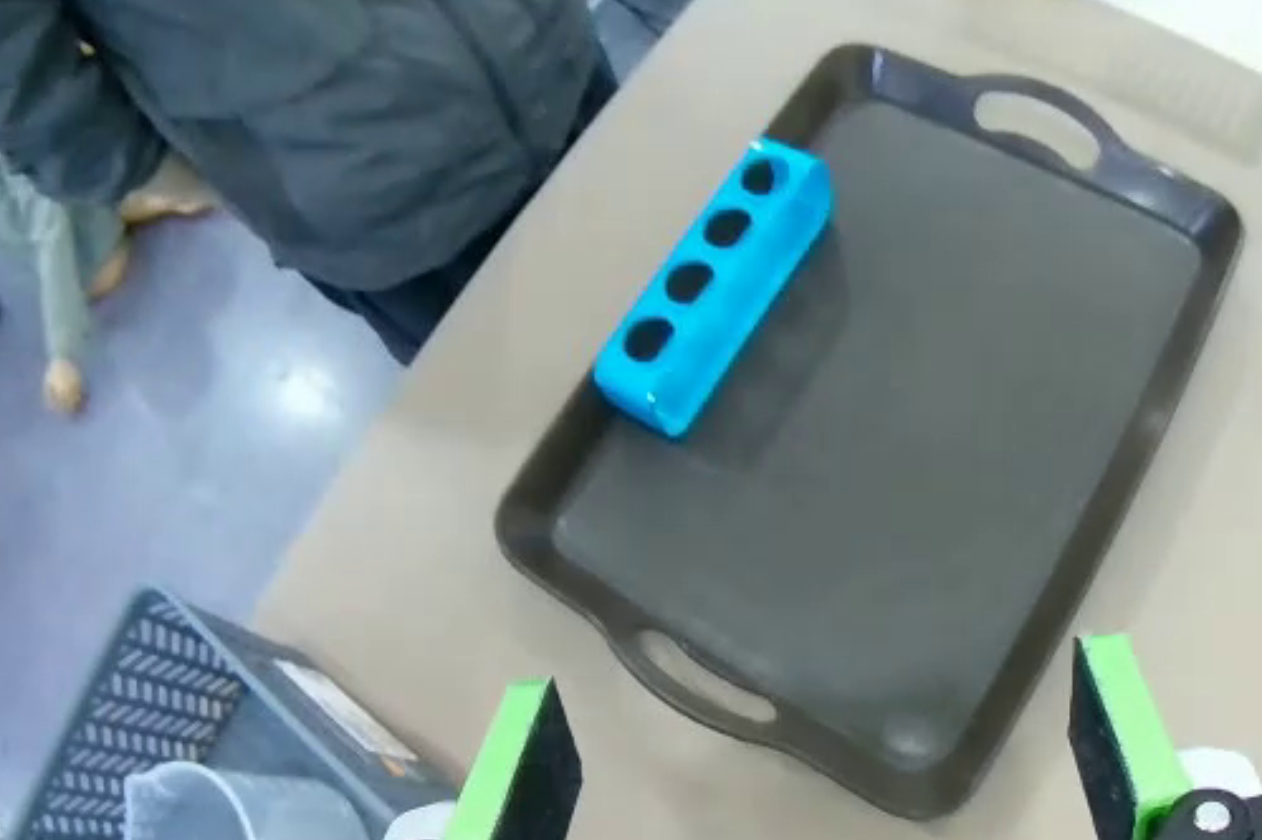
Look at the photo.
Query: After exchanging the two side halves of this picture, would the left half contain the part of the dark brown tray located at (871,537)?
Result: yes
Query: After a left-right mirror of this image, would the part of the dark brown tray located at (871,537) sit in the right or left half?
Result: left
